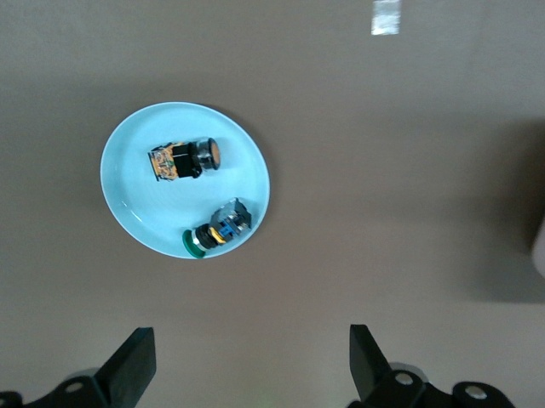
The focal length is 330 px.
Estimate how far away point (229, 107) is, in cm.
35.2
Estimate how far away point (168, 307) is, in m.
0.460
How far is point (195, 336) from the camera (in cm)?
48.2
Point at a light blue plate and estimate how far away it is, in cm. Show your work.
Pixel: (156, 210)
Opposite edges: (101, 180), (268, 180)
Apparent span = 268 - 101 = 167 px
Actual span: about 18.8 cm
Depth = focal length * actual span / apparent span = 330 * 18.8 / 167 = 37.1 cm
